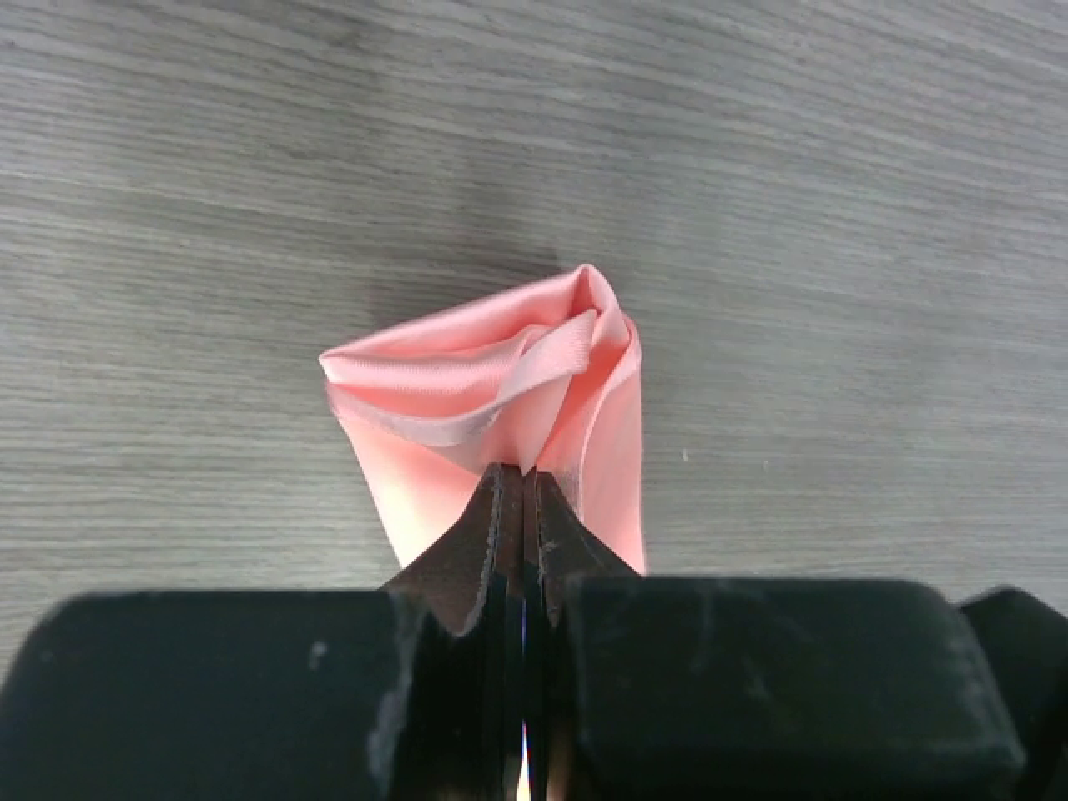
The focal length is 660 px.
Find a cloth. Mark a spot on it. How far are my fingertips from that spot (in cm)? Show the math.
Where the fingertips would meet: pixel (520, 484), depth ≈ 14.9 cm
Cloth: pixel (521, 376), depth ≈ 14.4 cm
Ahead = object depth - fingertip depth = 14.4 - 14.9 = -0.5 cm
Right of the fingertips ≈ 0.0 cm
Down from the fingertips ≈ -2.4 cm
Straight-line distance = √(ahead² + right² + down²) = √((-0.5)² + 0.0² + (-2.4)²) = 2.5 cm
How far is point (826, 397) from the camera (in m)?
0.230
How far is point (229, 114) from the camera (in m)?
0.145
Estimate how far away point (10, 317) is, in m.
0.148
